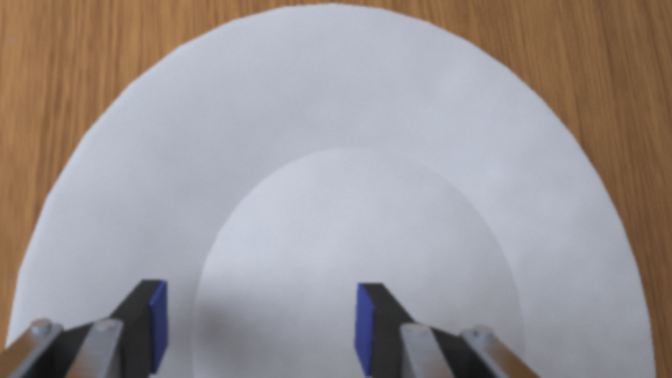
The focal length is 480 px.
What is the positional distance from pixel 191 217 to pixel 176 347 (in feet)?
0.144

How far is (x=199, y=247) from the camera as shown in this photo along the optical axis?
16.3 cm

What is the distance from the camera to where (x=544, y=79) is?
272 millimetres

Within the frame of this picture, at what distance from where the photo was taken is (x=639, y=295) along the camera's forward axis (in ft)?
0.780

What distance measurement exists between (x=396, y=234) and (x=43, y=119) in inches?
5.60

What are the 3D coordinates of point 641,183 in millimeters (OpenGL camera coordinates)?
(163, 3, -291)

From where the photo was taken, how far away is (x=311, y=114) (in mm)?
191

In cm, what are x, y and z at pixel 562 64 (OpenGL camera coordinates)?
(12.0, 6.7, -28.1)

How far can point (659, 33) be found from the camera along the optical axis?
1.079 ft

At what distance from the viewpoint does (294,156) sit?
18.9 cm

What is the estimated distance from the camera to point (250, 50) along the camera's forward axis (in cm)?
17.3

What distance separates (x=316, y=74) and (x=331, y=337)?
0.334 feet

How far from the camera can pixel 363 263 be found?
195mm
